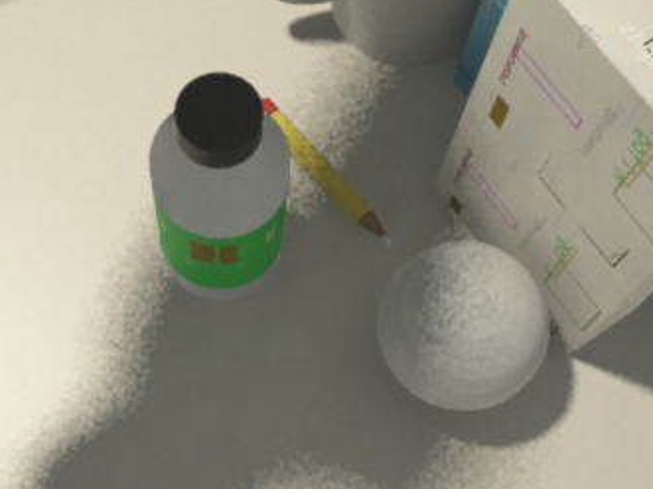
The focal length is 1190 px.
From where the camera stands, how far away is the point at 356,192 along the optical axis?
1.703 ft

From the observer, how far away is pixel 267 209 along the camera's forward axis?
0.428 meters

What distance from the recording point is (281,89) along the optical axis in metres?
0.541

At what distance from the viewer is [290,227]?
1.700 feet

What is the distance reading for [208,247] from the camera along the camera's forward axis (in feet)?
1.458

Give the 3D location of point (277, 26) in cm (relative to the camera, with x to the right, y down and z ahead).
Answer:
(-2.3, -10.0, 55.3)

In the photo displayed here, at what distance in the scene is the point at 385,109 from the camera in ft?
1.777

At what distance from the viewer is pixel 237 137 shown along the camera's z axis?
39.4 centimetres

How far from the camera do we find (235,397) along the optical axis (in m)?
0.490

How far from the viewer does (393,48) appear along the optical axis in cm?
53.6
